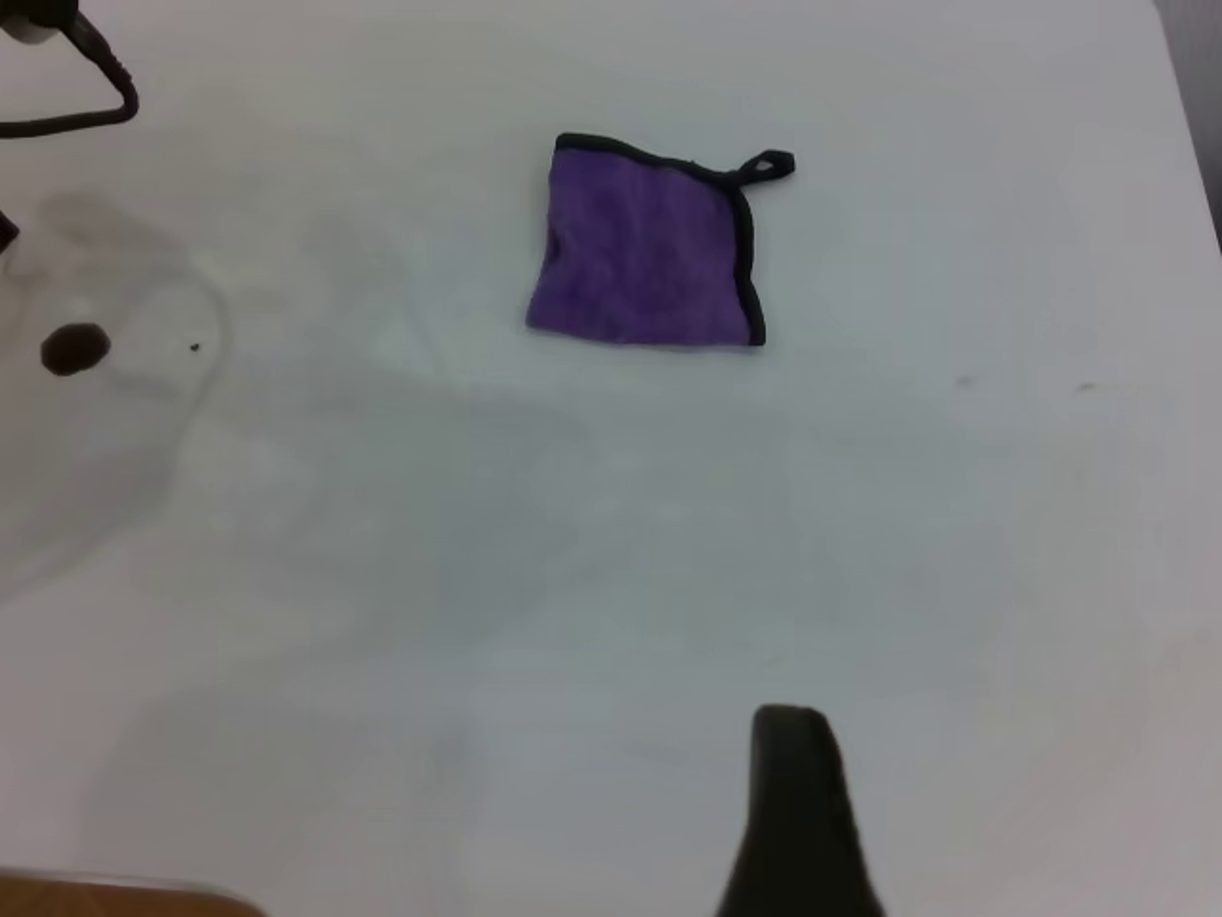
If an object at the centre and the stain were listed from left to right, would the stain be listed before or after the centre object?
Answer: before
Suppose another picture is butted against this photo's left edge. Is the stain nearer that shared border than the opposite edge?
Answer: yes
